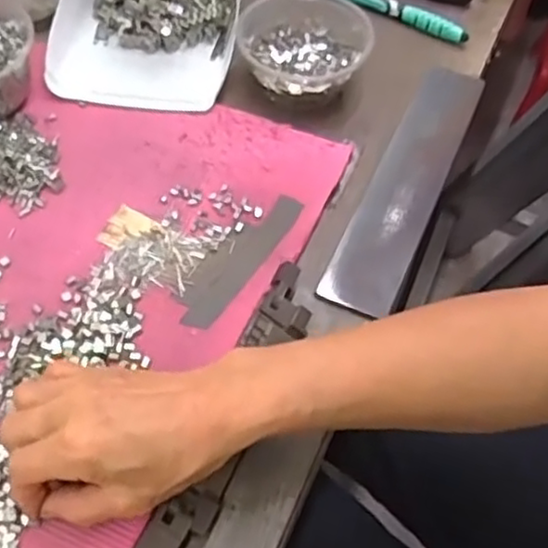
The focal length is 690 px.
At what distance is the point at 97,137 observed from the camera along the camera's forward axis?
1.709 feet

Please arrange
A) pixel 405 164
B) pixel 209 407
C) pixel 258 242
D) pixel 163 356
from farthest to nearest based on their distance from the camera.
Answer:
pixel 405 164
pixel 258 242
pixel 163 356
pixel 209 407

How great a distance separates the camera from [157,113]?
1.771ft

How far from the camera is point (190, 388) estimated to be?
0.35 meters

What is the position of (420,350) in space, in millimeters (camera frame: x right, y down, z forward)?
(74, 39, 366)

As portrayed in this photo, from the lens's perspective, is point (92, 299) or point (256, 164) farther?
point (256, 164)

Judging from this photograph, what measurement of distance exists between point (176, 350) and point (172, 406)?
93mm

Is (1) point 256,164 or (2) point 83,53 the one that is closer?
(1) point 256,164

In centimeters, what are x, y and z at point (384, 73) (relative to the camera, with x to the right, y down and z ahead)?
(9.4, -17.2, 59.0)

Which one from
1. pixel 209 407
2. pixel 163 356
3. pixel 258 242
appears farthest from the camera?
pixel 258 242

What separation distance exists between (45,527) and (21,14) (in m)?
0.38

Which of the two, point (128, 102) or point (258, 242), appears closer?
point (258, 242)

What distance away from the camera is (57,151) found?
51.2 cm

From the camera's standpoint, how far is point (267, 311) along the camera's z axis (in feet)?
1.45

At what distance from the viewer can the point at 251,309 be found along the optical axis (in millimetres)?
451

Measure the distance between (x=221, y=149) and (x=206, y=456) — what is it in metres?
0.26

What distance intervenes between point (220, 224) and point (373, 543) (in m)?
0.28

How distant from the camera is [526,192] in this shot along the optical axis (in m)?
1.08

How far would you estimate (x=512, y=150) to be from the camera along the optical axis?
98.7 centimetres

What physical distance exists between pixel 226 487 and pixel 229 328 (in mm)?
97

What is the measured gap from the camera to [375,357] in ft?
1.20

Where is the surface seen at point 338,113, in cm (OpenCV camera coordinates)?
(5.2, -13.1, 55.7)

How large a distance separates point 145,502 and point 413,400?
146mm
